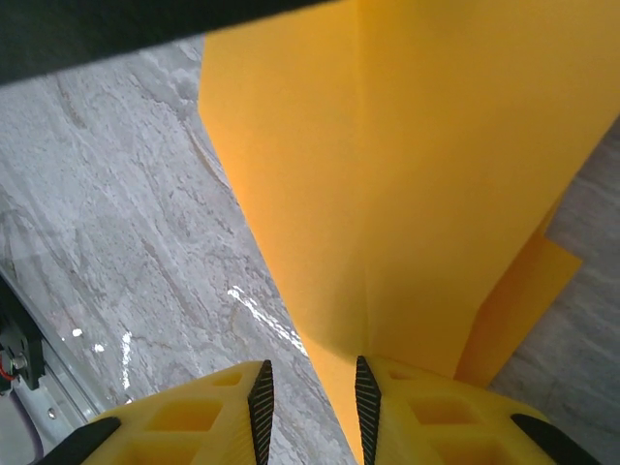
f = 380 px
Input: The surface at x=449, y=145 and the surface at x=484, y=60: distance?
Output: 1.6 centimetres.
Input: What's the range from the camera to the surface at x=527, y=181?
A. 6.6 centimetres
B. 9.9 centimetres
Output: A
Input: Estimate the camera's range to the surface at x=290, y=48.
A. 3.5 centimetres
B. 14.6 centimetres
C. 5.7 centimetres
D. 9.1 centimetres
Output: D
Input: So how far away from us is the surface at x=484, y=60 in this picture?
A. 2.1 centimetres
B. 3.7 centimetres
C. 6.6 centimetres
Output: C
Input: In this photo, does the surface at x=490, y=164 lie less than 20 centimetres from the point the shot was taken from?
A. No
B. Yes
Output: B
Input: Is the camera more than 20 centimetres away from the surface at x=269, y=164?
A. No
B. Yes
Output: A
